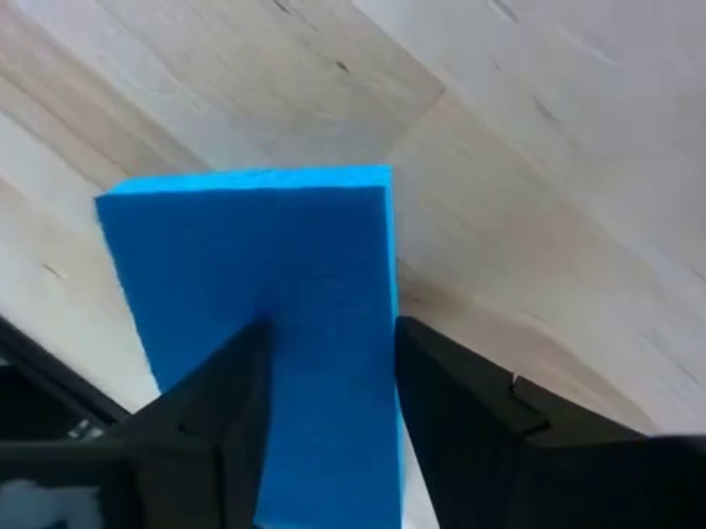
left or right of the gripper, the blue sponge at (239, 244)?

left

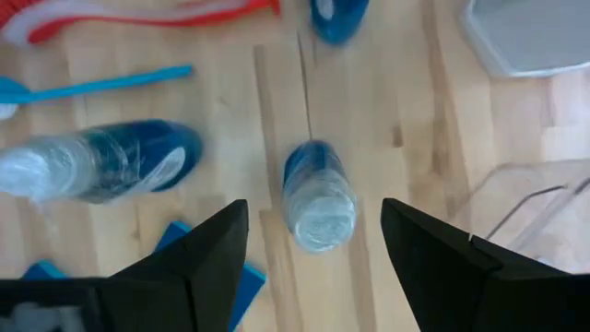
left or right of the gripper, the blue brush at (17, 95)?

left

